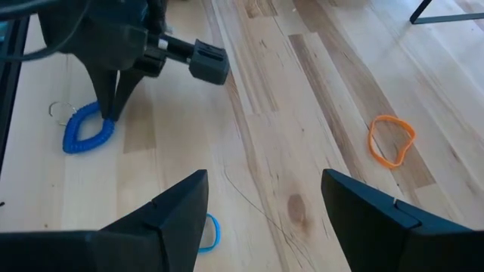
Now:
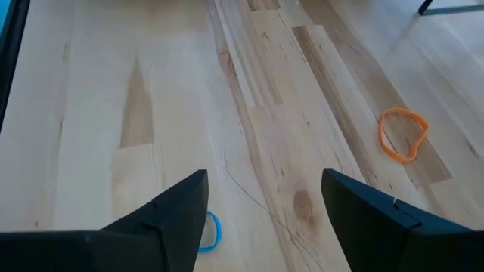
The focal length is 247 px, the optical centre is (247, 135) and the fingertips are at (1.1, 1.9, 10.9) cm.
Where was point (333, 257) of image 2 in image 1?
[324, 257]
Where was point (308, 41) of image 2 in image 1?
[304, 49]
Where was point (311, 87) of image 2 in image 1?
[306, 94]
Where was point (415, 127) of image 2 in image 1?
[403, 134]
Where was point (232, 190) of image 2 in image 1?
[230, 194]
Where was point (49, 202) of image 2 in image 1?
[57, 205]
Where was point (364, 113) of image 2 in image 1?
[356, 120]
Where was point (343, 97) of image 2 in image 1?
[336, 104]
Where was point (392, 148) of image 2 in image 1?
[381, 154]
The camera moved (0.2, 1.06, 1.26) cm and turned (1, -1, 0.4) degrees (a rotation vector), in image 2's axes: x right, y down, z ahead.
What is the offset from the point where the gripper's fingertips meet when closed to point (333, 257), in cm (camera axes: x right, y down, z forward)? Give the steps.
Same point in image 1: (324, 257)
Lens distortion: small
With the camera's turn undone = (324, 257) rotated by (-1, 1, -0.4) degrees = (330, 263)
Shift in y = 263 - 257 = 6 px, too small to triangulate
Estimated depth ~ 19.4 cm
Right of the camera ~ 6.9 cm
Down from the camera ~ 9.7 cm
From the fingertips = (right, down, depth) - fingertips = (6.9, 9.7, 19.4) - (1.1, 1.9, 10.9) = (5.8, 7.8, 8.5) cm
Is that point where the fingertips would close? no
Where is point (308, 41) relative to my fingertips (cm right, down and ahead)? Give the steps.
Same point in image 1: (304, 49)
Lens distortion: small
With the camera's turn undone = (304, 49) rotated by (-1, 1, -0.4) degrees = (308, 53)
Shift in y = 53 - 41 = 12 px
Pixels from centre = 53 - 135 = -82 px
Depth = (focal length * move down - pixels from centre * move ahead) / shift = (247 * 1.06 - (-82) * 1.26) / 12 = (261.82 - (-103.32)) / 12 = 365.14 / 12 = 30.4 cm
Right of the camera ~ 7.7 cm
Down from the camera ~ -11.6 cm
From the fingertips = (right, down, depth) - fingertips = (7.7, -11.6, 30.4) - (1.1, 1.9, 10.9) = (6.6, -13.5, 19.5) cm
Is that point where the fingertips would close? no
